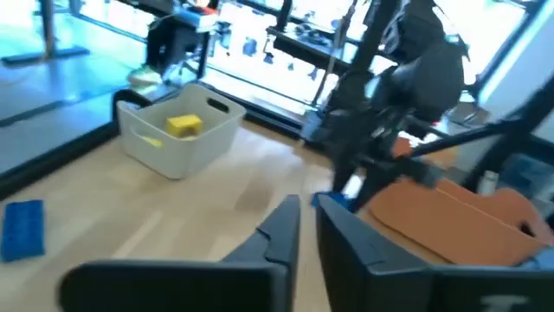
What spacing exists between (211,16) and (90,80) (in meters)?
1.265

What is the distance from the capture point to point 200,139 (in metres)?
0.425

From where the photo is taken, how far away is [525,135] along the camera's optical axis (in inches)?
23.33

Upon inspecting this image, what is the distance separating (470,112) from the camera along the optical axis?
2.990 meters

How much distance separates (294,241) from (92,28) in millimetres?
4366

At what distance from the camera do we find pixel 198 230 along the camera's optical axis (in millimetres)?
383

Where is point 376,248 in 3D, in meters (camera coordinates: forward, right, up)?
(0.064, 0.022, -0.021)

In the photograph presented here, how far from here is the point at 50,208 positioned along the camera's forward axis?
0.336 m

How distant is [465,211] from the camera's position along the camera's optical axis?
43.4 cm

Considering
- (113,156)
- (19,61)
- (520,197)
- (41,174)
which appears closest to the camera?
(41,174)

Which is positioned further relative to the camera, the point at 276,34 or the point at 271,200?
the point at 276,34

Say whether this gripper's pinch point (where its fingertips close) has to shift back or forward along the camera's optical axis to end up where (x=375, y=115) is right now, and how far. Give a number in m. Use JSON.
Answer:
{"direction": "forward", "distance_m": 0.263}

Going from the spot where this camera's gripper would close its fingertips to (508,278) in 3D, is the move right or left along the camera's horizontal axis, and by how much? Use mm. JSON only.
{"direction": "right", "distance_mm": 18}

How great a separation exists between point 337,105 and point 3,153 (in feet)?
5.881

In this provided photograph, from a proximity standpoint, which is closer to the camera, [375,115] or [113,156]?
[375,115]

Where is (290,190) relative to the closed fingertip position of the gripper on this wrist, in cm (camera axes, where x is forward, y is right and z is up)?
(41.8, 1.0, -4.0)

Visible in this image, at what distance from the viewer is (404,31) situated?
37.2 centimetres

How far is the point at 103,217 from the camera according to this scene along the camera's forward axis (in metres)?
0.350

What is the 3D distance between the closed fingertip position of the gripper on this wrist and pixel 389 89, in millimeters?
304

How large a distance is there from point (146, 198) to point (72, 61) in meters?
2.937

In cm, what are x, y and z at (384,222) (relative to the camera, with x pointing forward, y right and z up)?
(52.1, 19.6, -11.9)

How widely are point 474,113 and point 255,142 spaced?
3194 millimetres

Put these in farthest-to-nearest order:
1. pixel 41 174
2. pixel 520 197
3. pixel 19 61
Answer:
pixel 19 61 > pixel 520 197 > pixel 41 174

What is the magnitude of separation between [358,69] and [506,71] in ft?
9.644

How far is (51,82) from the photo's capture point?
2.174m

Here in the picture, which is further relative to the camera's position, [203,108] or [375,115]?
[203,108]

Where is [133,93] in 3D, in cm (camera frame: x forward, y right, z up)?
(55.7, -29.2, 13.1)
